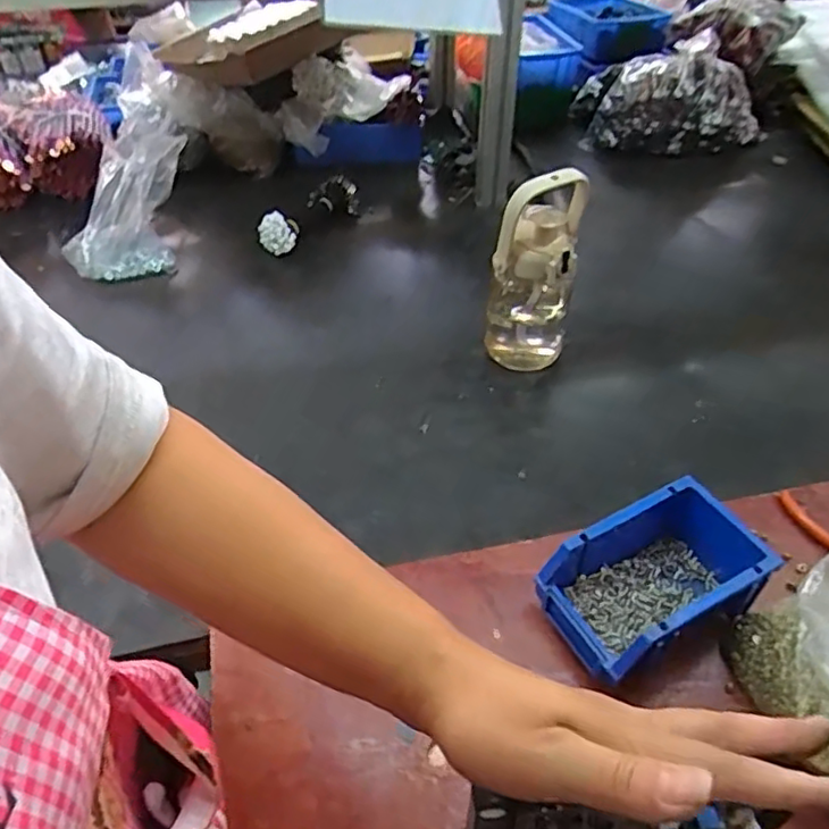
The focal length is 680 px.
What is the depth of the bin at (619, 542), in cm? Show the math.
Edge pixels: (556, 631), (742, 522)
Actual span ≈ 17.4 cm
Span in pixels = √((742 − 556)² + (631 − 522)²) = 216 px
Distance = focal length × actual span ÷ span in pixels = 680 × 17.4 ÷ 216 = 54.8 cm
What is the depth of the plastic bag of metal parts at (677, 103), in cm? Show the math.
Edge pixels: (571, 112), (750, 95)
Actual span ≈ 32.9 cm
Span in pixels = √((750 − 571)² + (112 − 95)²) = 180 px
Distance = focal length × actual span ÷ span in pixels = 680 × 32.9 ÷ 180 = 124.3 cm
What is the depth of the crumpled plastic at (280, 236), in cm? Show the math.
Edge pixels: (259, 223), (295, 245)
Actual span ≈ 6.5 cm
Span in pixels = √((295 − 259)² + (245 − 223)²) = 42 px
Distance = focal length × actual span ÷ span in pixels = 680 × 6.5 ÷ 42 = 105.2 cm
